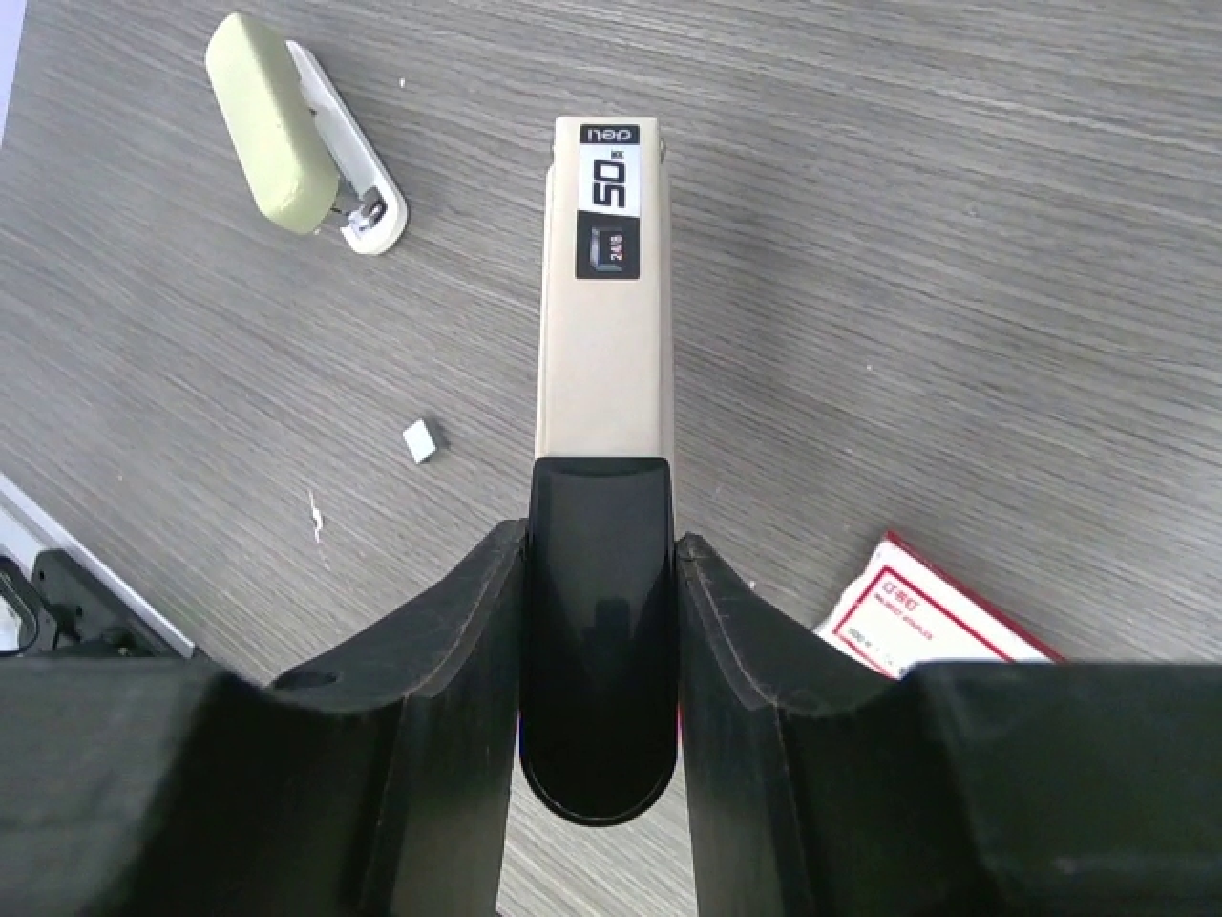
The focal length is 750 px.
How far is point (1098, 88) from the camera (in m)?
0.196
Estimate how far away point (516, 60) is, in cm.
27.7
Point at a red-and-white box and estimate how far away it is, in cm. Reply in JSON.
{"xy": [917, 612], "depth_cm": 21.1}
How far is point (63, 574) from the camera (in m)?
0.412
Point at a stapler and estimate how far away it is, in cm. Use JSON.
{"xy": [608, 325], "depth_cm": 14.8}
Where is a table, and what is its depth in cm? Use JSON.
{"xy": [993, 230], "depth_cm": 20.9}
